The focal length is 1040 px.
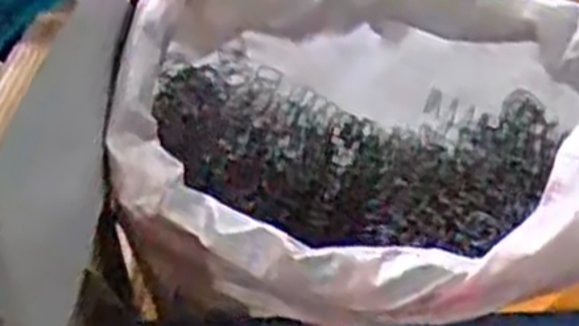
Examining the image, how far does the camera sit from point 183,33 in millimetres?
973

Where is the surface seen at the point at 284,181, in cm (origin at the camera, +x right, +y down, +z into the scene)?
(-0.5, 1.8, 101.3)

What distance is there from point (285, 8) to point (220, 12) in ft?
0.194

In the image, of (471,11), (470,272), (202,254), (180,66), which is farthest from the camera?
(180,66)

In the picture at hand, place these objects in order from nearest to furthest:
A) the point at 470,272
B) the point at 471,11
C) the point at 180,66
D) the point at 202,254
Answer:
the point at 470,272
the point at 202,254
the point at 471,11
the point at 180,66

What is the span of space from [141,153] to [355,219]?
352 millimetres

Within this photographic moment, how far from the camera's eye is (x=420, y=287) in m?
0.567

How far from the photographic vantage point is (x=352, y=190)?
101.4 centimetres

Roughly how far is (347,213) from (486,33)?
256 millimetres

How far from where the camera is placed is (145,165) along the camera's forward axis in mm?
691

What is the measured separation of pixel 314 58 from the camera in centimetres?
101.2

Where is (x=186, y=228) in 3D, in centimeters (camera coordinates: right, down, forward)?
(-6.1, 4.0, 63.4)

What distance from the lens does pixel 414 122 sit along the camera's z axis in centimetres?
102.8

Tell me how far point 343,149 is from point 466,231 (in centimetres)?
28.6

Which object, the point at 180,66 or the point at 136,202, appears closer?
the point at 136,202

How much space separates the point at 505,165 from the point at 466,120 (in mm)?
58

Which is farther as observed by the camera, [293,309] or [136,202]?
[136,202]

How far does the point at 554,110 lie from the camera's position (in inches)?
34.02

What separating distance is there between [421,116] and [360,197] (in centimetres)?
10.0

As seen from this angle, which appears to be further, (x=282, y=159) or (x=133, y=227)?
(x=282, y=159)

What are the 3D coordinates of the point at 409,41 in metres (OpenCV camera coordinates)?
(0.105, -0.107, 0.909)

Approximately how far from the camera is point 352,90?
1027mm

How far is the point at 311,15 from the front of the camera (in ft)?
3.191
